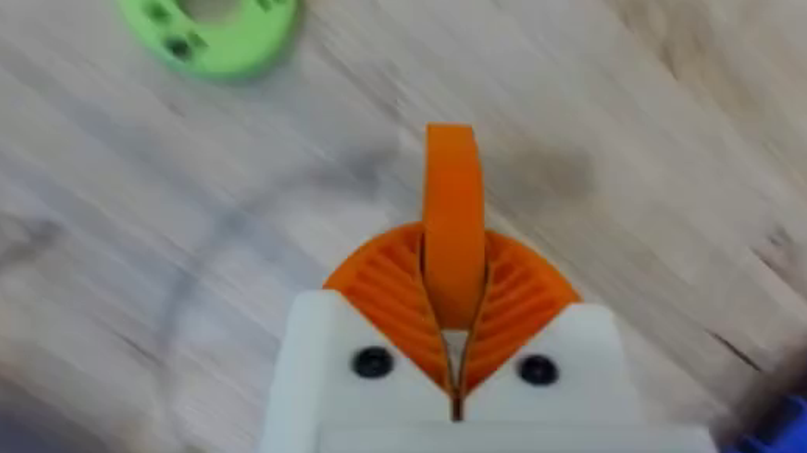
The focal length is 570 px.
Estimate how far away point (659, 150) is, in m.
0.376
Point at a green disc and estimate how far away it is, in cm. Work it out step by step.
Location: (225, 49)
Opposite edges: (123, 12), (295, 12)
Size in pixels = 295 - 123 = 172 px
Actual size ≈ 8.6 cm
Distance = focal length · actual size / size in pixels = 570 · 8.6 / 172 = 28.5 cm
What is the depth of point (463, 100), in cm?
34.9
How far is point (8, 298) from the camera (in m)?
0.321
